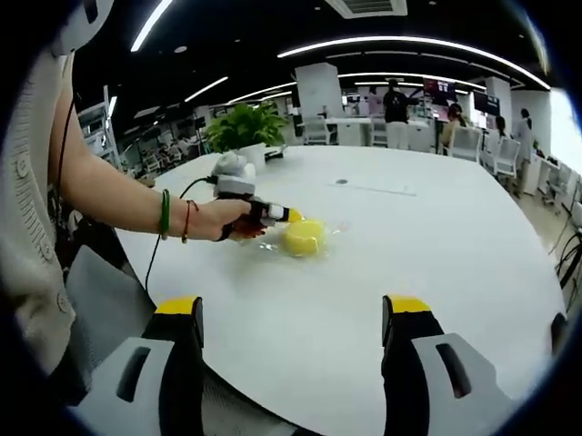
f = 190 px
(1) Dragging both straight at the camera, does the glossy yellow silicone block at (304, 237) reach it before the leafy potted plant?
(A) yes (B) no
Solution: (A)
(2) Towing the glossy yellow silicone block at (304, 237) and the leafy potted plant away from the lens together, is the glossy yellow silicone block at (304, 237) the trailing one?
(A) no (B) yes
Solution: (B)
